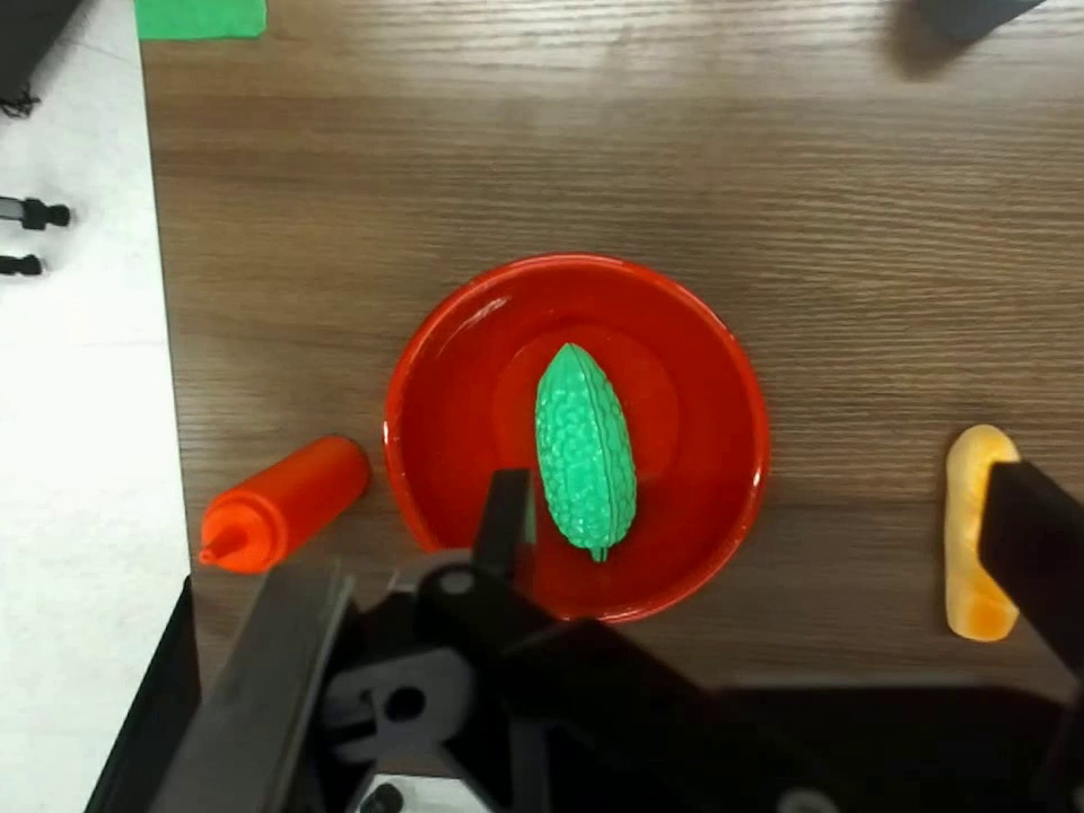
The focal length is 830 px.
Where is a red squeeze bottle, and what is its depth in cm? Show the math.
Position in the image: (302, 492)
Endpoints: (261, 472), (304, 544)
Apparent span = √((304 − 261)² + (544 − 472)²) = 84 px
Actual span ≈ 3.4 cm
Depth = focal length × actual span / apparent span = 830 × 3.4 / 84 = 33.6 cm
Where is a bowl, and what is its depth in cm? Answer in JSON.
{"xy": [707, 425], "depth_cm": 37.0}
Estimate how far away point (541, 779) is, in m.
0.099
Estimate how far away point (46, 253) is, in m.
1.221
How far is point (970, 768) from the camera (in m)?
0.083
